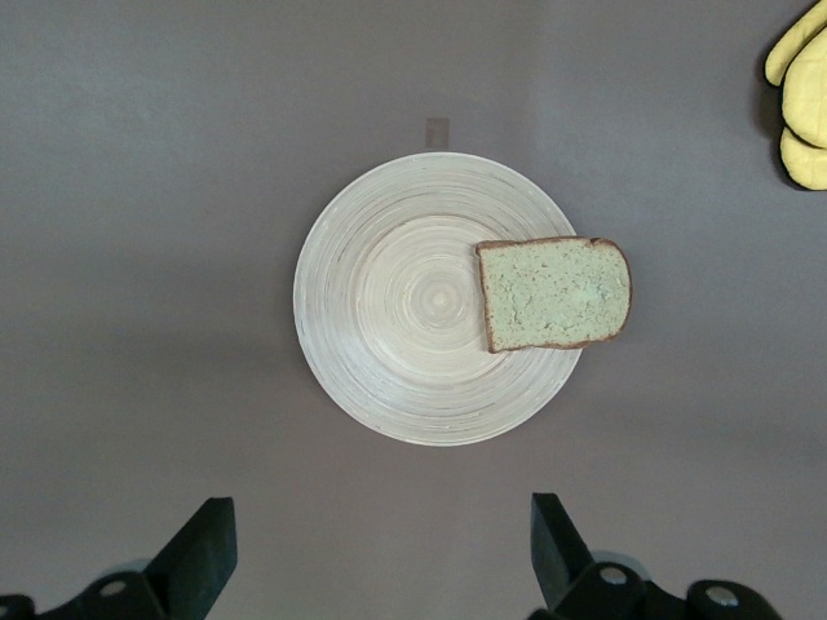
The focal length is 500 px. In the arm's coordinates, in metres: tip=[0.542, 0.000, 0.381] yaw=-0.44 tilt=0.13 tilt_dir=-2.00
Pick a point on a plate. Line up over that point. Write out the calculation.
Plate: at (385, 287)
Going straight down, the gripper lands at: (407, 298)
Error right in the image ≈ -0.022 m
Error up in the image ≈ 0.012 m
Image right, in the arm's axes = (cos(yaw), sin(yaw)) = (cos(-0.44), sin(-0.44)) = (0.905, -0.426)
Image up, in the arm's axes = (-sin(yaw), cos(yaw)) = (0.426, 0.905)
Move = error right * image right + error up * image up = -0.022 * (0.905, -0.426) + 0.012 * (0.426, 0.905) = (-0.015, 0.020) m
Target = tip + move = (0.542, 0.000) + (-0.015, 0.020) = (0.527, 0.020) m
Distance to move = sqrt((-0.015)^2 + 0.020^2) = 0.025 m
Lined up before moving (within 0.02 m)? 0.025 >= 0.02, so no
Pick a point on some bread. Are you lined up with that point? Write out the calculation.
Bread: at (558, 293)
Going straight down, the gripper lands at: (407, 298)
Error right in the image ≈ 0.148 m
Error up in the image ≈ 0.010 m
Image right, in the arm's axes = (cos(yaw), sin(yaw)) = (cos(-0.44), sin(-0.44)) = (0.905, -0.426)
Image up, in the arm's axes = (-sin(yaw), cos(yaw)) = (0.426, 0.905)
Move = error right * image right + error up * image up = 0.148 * (0.905, -0.426) + 0.010 * (0.426, 0.905) = (0.138, -0.054) m
Target = tip + move = (0.542, 0.000) + (0.138, -0.054) = (0.680, -0.054) m
Distance to move = sqrt(0.138^2 + (-0.054)^2) = 0.148 m
Lined up (within 0.02 m)? 0.148 >= 0.02, so no
